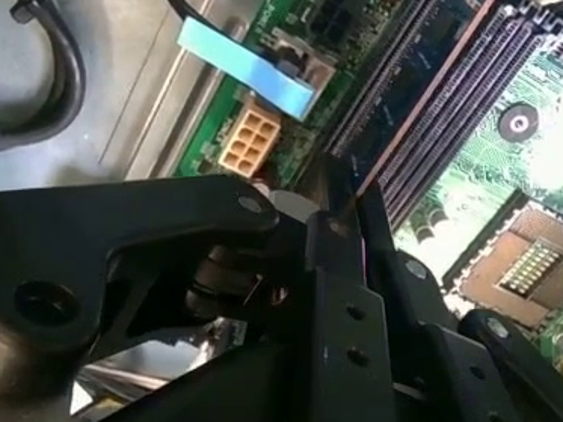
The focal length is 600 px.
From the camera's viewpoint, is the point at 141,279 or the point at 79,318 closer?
the point at 79,318

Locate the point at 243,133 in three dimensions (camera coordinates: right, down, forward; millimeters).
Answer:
(-10, -21, 162)

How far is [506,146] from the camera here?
17.4cm

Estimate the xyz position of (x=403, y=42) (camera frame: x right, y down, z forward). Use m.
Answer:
(0.032, -0.043, 0.152)

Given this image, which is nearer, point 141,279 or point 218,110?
point 141,279

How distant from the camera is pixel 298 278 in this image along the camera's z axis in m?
0.105

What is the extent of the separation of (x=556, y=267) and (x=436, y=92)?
3.15 inches

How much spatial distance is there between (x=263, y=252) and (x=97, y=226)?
0.034 m

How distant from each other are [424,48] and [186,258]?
0.091 metres

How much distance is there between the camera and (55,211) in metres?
0.085

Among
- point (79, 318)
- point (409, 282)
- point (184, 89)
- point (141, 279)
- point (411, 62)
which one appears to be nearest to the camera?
point (79, 318)

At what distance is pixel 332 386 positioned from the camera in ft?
0.242

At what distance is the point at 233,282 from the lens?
0.360 feet

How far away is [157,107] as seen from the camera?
0.181 meters

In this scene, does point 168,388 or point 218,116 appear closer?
point 168,388

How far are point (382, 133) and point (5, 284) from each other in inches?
4.62

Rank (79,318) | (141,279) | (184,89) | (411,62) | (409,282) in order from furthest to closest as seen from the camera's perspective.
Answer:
(184,89) → (411,62) → (409,282) → (141,279) → (79,318)

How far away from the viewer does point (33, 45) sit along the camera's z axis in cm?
17.5

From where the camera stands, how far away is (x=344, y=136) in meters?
0.166

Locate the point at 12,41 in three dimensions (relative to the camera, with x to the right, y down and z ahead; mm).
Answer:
(-77, -48, 174)

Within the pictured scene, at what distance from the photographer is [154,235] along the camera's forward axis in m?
0.091

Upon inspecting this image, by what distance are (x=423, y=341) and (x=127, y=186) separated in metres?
0.055

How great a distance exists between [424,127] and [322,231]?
0.207ft
